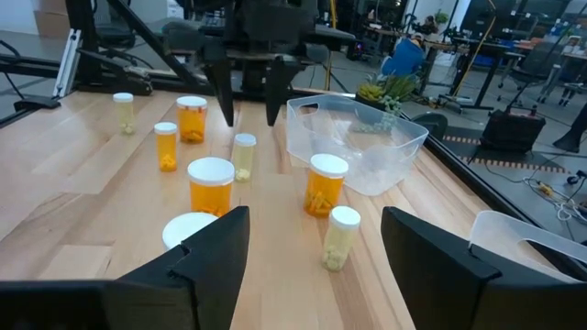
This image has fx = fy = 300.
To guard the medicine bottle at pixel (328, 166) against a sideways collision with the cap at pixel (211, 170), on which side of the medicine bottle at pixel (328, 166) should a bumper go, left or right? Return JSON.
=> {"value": "left"}
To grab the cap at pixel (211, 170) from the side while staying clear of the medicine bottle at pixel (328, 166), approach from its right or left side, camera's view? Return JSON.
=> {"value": "left"}
